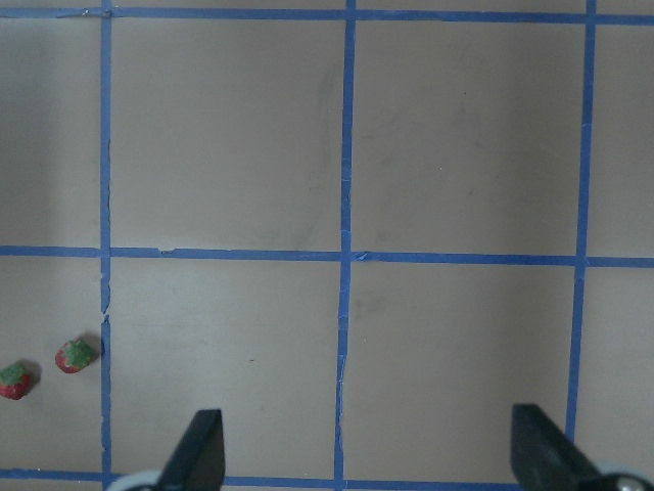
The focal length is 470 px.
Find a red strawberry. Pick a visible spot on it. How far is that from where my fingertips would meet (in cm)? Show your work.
Where the fingertips would meet: at (364, 418), depth ≈ 16.0 cm
Red strawberry: at (14, 377), depth ≈ 46.7 cm
Ahead = object depth − fingertip depth = 46.7 − 16.0 = 30.7 cm
Right of the fingertips ≈ -32.3 cm
Down from the fingertips ≈ 7.2 cm
Straight-line distance = √(ahead² + right² + down²) = √(30.7² + (-32.3)² + 7.2²) = 45.1 cm
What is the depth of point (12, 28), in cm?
46.6
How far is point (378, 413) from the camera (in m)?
0.49
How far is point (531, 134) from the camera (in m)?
0.47
